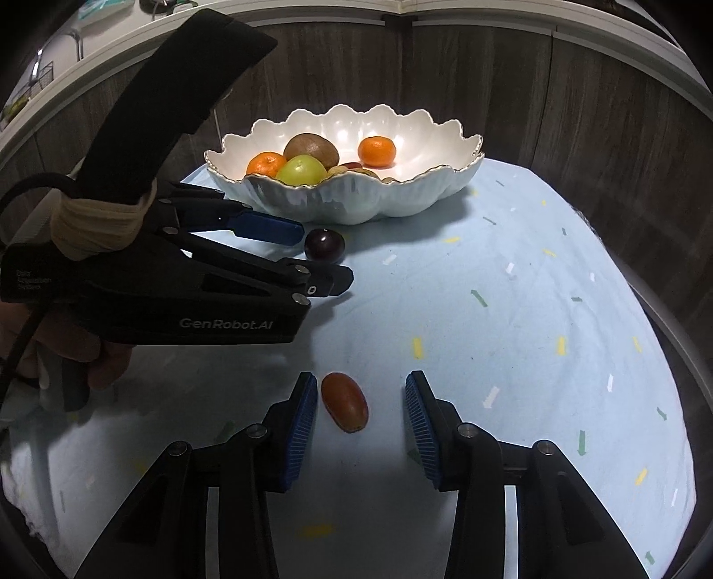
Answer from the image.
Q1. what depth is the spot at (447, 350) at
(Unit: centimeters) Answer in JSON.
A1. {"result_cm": 14.8}

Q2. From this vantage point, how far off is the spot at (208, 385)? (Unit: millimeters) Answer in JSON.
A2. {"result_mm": 132}

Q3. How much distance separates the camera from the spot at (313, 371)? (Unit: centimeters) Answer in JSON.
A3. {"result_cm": 14.1}

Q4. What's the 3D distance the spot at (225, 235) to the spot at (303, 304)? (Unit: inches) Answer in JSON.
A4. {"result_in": 6.9}

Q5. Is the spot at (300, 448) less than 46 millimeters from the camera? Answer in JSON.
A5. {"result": false}

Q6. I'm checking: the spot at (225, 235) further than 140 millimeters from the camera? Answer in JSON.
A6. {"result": true}

